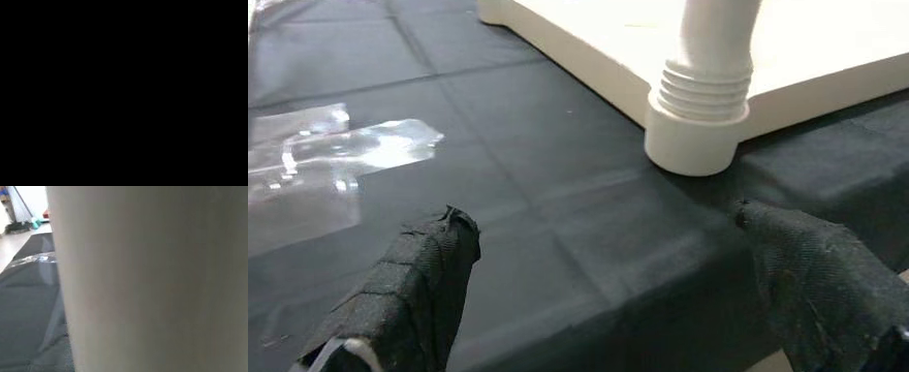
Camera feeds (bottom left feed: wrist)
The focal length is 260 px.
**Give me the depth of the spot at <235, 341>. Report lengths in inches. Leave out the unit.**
2.0

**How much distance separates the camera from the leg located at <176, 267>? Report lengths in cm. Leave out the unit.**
4.2

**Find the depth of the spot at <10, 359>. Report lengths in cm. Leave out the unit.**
30.1

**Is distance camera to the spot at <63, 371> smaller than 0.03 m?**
no

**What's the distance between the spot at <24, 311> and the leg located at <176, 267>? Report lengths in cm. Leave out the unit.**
38.6

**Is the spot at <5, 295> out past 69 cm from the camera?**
no

